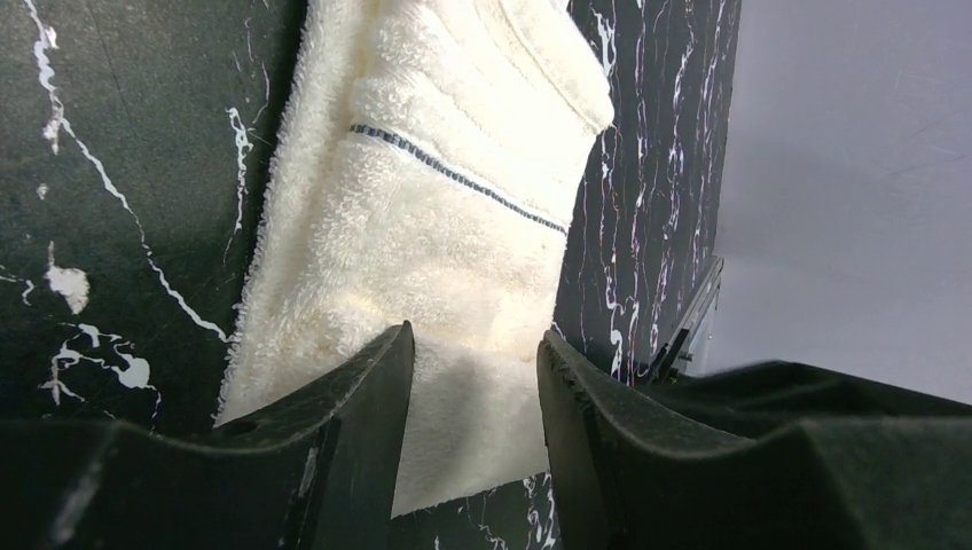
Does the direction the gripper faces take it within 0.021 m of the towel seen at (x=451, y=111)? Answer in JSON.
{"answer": false}
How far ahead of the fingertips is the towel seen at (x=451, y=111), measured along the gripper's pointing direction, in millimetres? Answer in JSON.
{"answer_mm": 52}
